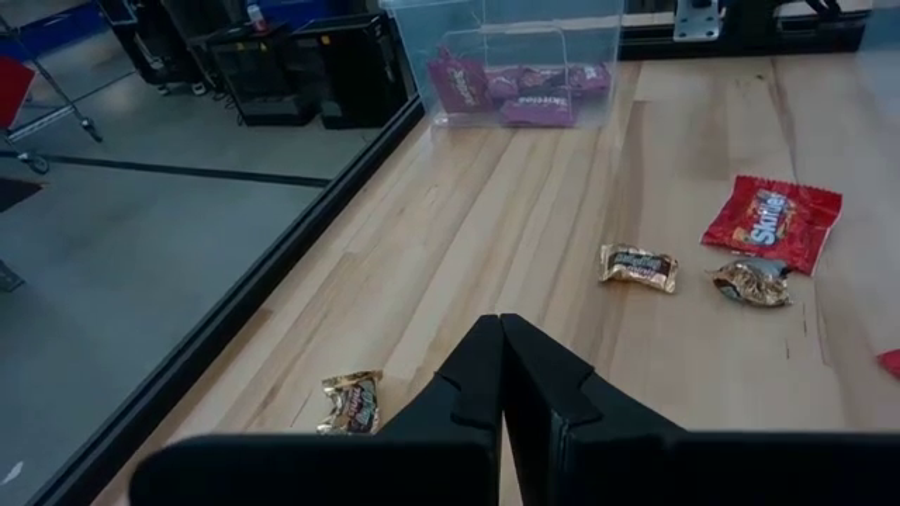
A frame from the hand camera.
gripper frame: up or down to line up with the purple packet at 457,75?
up
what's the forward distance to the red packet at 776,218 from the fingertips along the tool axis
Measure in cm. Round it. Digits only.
22
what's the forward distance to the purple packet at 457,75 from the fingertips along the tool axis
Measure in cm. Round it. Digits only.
44
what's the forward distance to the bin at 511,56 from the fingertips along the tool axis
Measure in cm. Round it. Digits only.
41
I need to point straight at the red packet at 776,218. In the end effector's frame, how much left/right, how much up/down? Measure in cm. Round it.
22 to the right, 3 down
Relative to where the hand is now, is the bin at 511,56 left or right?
right
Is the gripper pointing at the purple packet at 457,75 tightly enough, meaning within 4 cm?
No.
